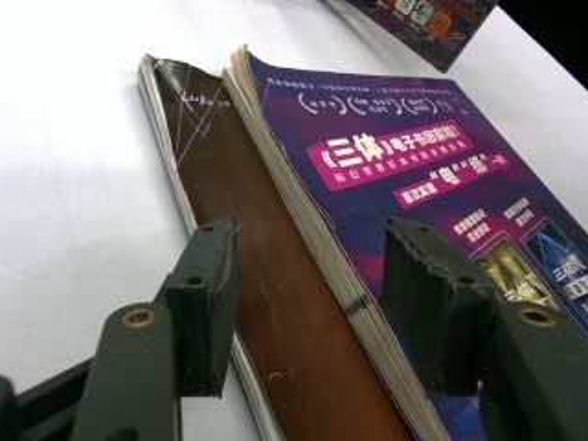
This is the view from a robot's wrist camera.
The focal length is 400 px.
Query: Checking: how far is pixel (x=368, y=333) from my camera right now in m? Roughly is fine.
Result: Roughly 0.14 m.
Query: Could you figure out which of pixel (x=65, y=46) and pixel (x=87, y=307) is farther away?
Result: Pixel (x=65, y=46).
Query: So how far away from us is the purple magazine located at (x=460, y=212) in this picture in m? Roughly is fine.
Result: Roughly 0.20 m.
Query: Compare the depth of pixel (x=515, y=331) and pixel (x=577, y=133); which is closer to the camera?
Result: Pixel (x=515, y=331).
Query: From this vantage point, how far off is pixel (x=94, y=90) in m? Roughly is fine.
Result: Roughly 0.17 m.
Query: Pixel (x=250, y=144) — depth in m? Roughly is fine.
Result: Roughly 0.18 m.
